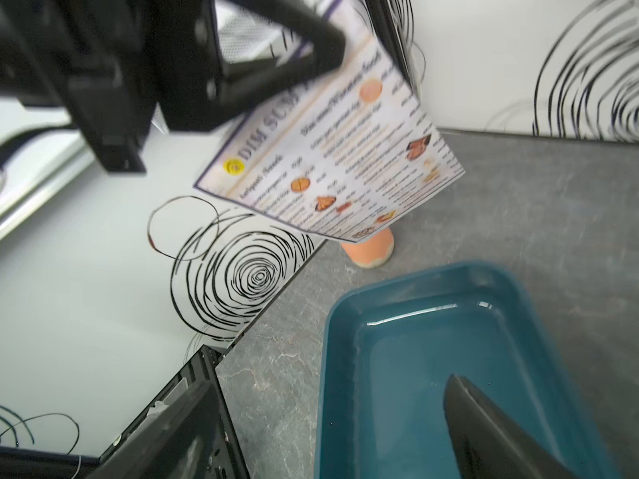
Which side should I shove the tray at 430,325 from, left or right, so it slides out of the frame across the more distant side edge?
right

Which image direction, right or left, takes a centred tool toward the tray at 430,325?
right

